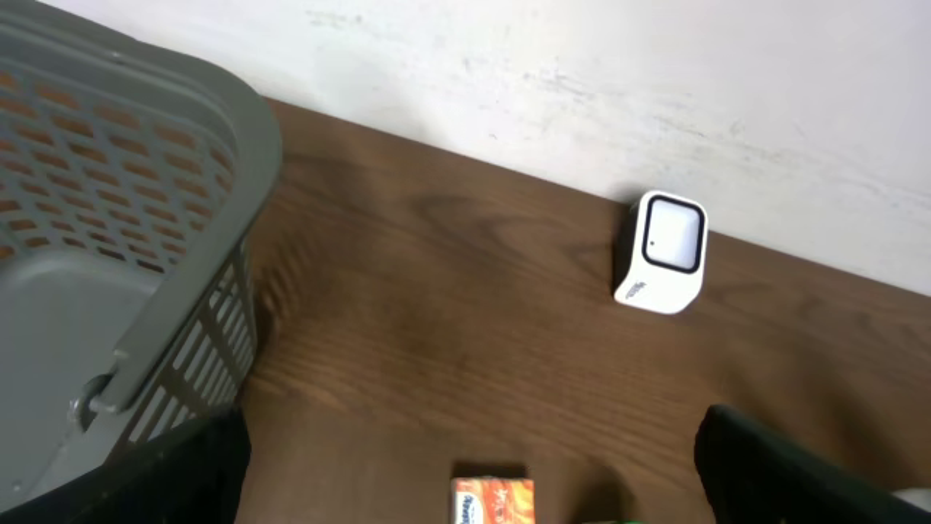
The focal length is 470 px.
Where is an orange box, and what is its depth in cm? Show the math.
Pixel: (492, 501)
Endpoints: (454, 500), (533, 500)
Span in the image = 533 - 454 = 79 px
Actual span ≈ 7.0 cm
Depth = focal length × actual span / span in the image = 470 × 7.0 / 79 = 41.6 cm
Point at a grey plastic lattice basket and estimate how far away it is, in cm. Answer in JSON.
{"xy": [140, 140], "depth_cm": 29.1}
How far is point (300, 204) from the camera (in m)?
0.54
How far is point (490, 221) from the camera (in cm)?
59.0
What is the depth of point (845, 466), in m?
0.53
